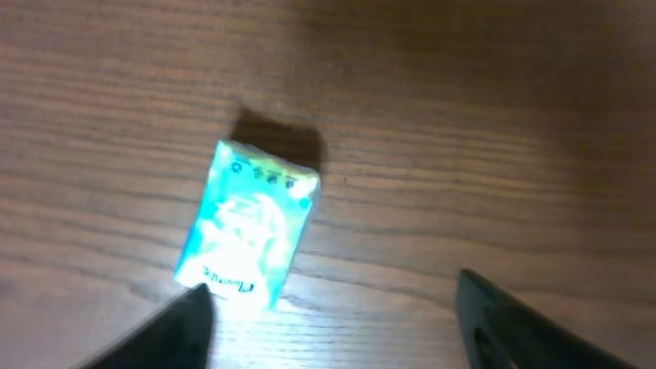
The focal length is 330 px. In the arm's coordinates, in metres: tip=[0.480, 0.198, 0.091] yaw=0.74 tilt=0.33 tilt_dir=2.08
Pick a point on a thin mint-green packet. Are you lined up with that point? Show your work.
Thin mint-green packet: at (260, 196)
Going straight down, the gripper lands at: (312, 225)
Gap right in the image ≈ -0.026 m
Gap up in the image ≈ 0.022 m
Image right, in the arm's axes = (cos(yaw), sin(yaw)) = (cos(0.74), sin(0.74)) = (0.738, 0.674)
Image up, in the arm's axes = (-sin(yaw), cos(yaw)) = (-0.674, 0.738)
Move = gap right × image right + gap up × image up = -0.026 × (0.738, 0.674) + 0.022 × (-0.674, 0.738) = (-0.034, -0.001) m
New position = tip + move = (0.480, 0.198) + (-0.034, -0.001) = (0.446, 0.197) m
Length of the move = √((-0.034)² + (-0.001)²) = 0.034 m
Lined up (within 0.02 m)? 0.034 ≥ 0.02, so no
